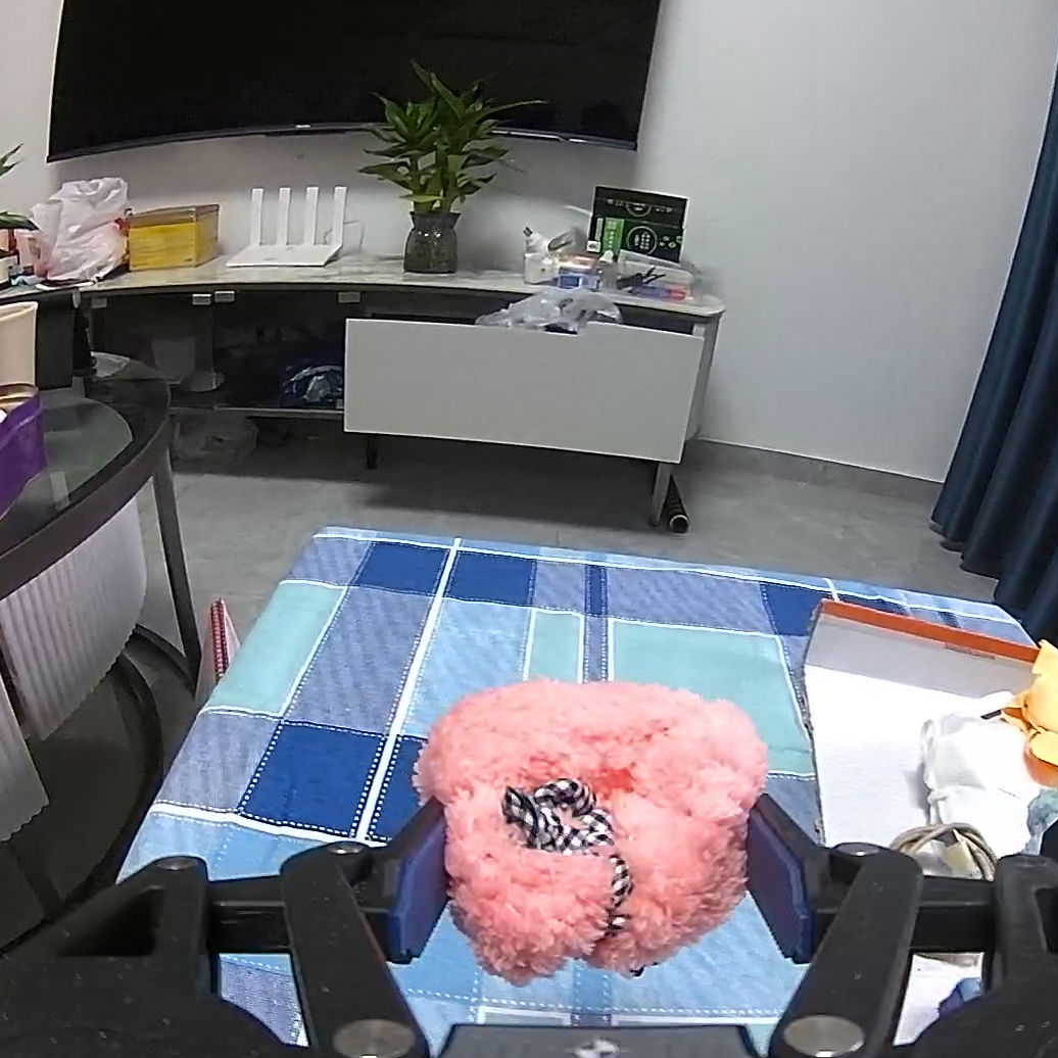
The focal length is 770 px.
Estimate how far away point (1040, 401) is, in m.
1.369
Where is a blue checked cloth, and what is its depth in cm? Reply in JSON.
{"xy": [380, 630], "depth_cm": 46.6}
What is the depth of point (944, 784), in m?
0.375
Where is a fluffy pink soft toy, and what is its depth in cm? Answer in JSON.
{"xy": [675, 764], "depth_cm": 14.8}
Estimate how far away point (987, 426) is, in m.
1.544
